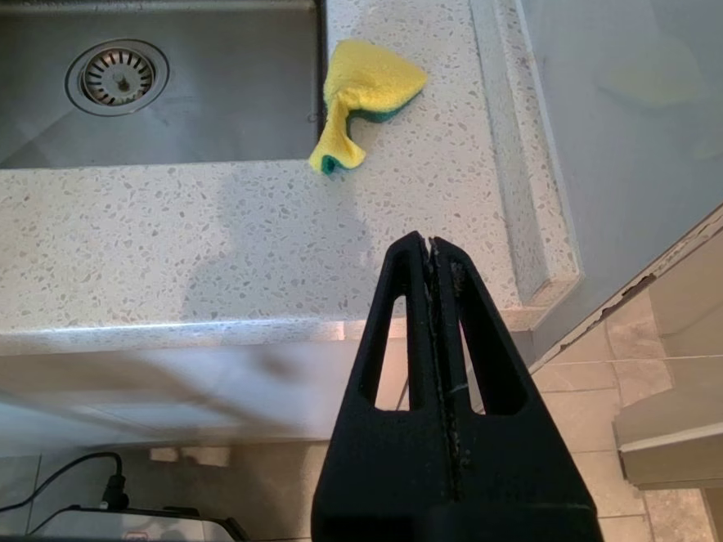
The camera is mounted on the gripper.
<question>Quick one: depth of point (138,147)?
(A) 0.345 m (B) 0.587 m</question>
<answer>(B) 0.587 m</answer>
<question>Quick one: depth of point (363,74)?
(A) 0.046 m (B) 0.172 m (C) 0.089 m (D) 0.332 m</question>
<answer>(D) 0.332 m</answer>
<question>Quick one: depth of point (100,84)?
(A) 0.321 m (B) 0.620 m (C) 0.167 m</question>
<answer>(B) 0.620 m</answer>
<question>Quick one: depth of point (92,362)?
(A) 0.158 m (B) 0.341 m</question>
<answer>(B) 0.341 m</answer>
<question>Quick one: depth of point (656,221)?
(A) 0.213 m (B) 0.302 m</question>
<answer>(A) 0.213 m</answer>
